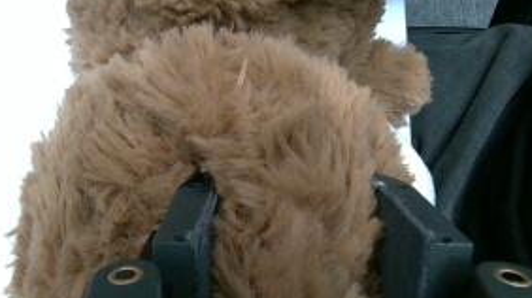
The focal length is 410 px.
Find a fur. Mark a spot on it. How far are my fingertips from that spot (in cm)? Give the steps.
Where the fingertips would meet: pixel (291, 206), depth ~ 11.4 cm
Fur: pixel (272, 142), depth ~ 8.7 cm
Ahead = object depth - fingertip depth = 8.7 - 11.4 = -2.7 cm
Right of the fingertips ~ -0.6 cm
Down from the fingertips ~ -1.5 cm
Straight-line distance = sqrt(ahead**2 + right**2 + down**2) = sqrt((-2.7)**2 + (-0.6)**2 + (-1.5)**2) = 3.1 cm
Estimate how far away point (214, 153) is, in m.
0.087
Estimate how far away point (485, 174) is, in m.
0.290
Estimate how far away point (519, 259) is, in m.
0.246
